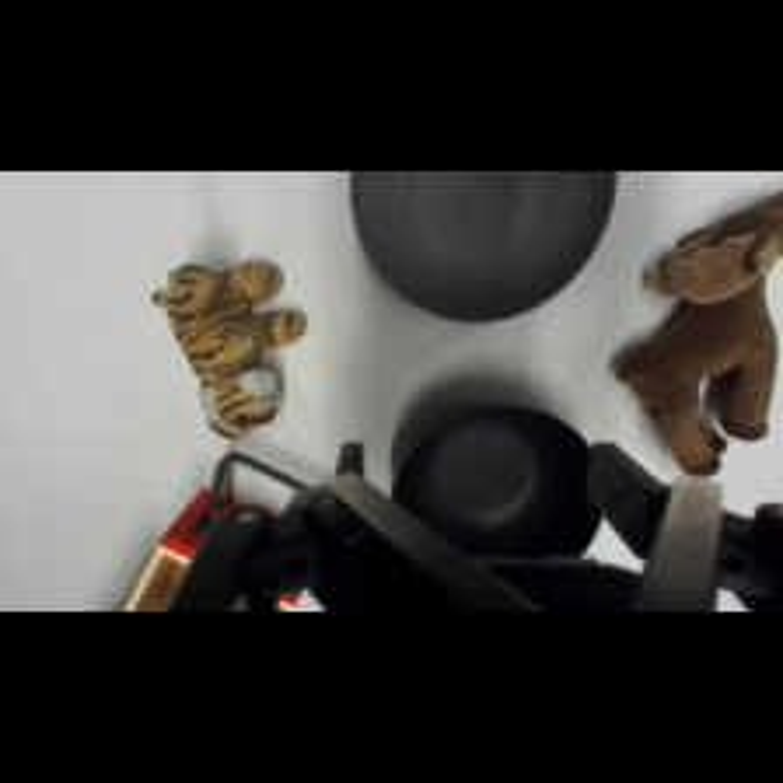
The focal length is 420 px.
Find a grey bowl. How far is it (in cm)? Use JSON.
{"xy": [484, 235], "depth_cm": 34.1}
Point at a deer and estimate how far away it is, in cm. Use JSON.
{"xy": [718, 333], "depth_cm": 31.6}
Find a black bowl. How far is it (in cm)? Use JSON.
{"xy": [494, 480], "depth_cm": 39.5}
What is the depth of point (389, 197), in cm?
32.3
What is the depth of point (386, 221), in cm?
32.3
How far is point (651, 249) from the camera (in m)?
0.347
